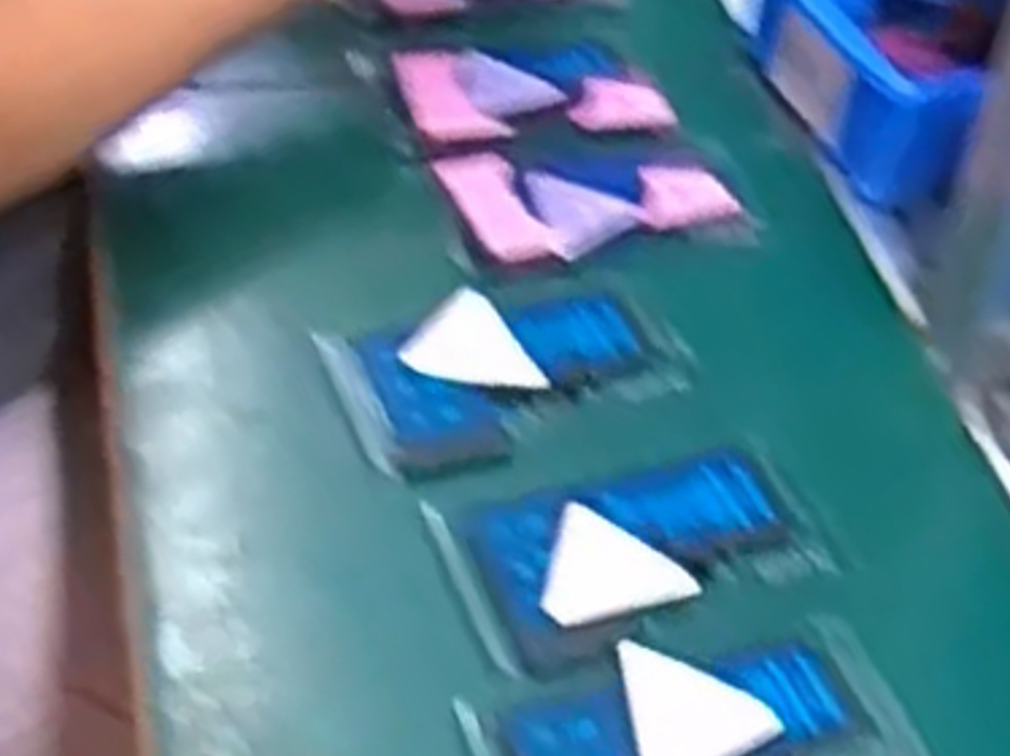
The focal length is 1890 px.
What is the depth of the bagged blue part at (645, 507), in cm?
61.4
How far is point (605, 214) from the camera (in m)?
0.745
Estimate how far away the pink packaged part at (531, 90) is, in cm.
81.5
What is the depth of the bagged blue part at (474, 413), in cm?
67.8
